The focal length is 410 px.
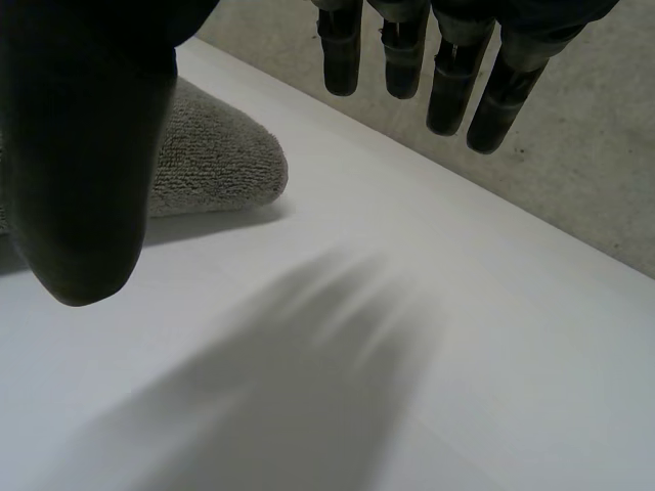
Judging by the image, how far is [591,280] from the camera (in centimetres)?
47.5

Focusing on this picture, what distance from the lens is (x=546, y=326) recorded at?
33.6cm

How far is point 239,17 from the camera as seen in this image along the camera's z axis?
81.7 cm

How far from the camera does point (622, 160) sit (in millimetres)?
561

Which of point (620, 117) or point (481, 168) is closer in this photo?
point (620, 117)

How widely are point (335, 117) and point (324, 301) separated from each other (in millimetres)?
515

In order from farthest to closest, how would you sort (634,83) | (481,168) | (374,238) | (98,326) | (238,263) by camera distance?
1. (481,168)
2. (634,83)
3. (374,238)
4. (238,263)
5. (98,326)

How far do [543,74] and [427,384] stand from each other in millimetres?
543

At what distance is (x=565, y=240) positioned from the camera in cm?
58.3

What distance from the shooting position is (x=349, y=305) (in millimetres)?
268

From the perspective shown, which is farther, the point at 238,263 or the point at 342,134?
the point at 342,134

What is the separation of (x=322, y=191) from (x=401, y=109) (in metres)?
0.367

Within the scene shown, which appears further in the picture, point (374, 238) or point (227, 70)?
point (227, 70)

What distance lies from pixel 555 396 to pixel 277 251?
0.211m

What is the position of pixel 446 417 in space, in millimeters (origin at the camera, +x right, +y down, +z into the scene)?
(67, 96, 220)

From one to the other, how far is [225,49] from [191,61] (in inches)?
7.48

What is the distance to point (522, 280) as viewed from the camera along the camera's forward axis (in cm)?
39.9

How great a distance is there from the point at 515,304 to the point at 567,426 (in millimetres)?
120

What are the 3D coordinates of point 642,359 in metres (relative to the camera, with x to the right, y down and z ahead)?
(0.277, 0.102, 0.348)

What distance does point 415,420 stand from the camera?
8.31 inches

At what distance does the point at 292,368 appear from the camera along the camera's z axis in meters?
0.210

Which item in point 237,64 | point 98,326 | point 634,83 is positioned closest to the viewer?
point 98,326

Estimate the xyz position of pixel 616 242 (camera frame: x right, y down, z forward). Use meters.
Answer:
(0.433, 0.001, 0.591)
